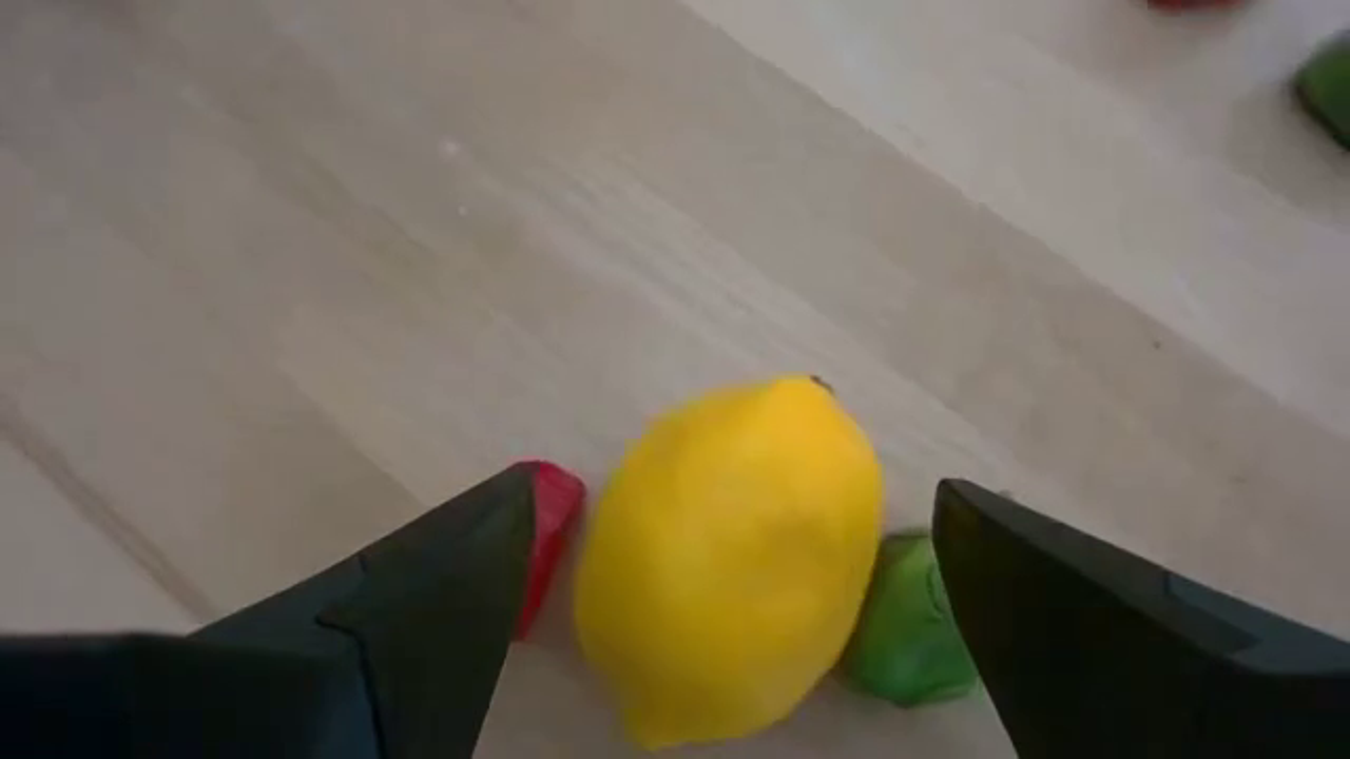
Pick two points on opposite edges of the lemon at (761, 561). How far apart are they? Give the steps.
Actual size ~ 5.3 cm
Opposite edges: (576, 561), (874, 561)
Size in pixels = 874 - 576 = 298 px
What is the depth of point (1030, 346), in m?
0.163
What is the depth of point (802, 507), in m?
0.114
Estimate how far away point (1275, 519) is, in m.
0.153
